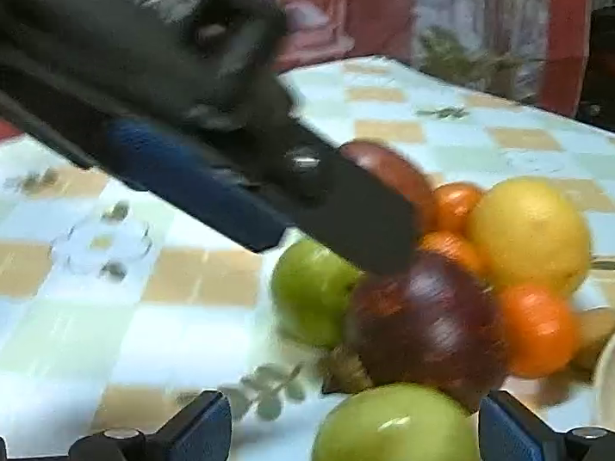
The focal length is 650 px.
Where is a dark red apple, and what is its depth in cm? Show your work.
Location: (429, 324)
Edge pixels: (350, 303), (506, 347)
Size in the image = sqrt((506 - 350)^2 + (347 - 303)^2) = 162 px
Actual size: about 5.0 cm
Distance from the camera = focal length * actual size / size in the image = 650 * 5.0 / 162 = 20.1 cm
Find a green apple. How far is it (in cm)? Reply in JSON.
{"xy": [395, 452], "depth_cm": 14.3}
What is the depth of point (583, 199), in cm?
39.8
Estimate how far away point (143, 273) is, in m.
0.301
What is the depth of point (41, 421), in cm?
20.8
